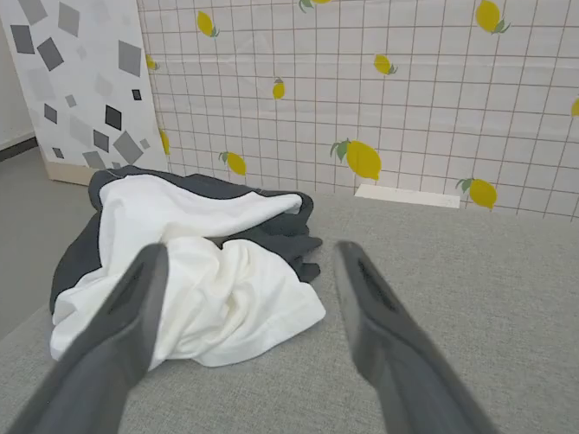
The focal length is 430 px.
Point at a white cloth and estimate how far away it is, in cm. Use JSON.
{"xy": [240, 304], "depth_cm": 29.8}
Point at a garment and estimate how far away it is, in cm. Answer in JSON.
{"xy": [282, 235], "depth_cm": 37.8}
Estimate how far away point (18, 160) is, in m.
1.896
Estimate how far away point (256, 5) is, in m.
0.950
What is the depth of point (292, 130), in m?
1.061
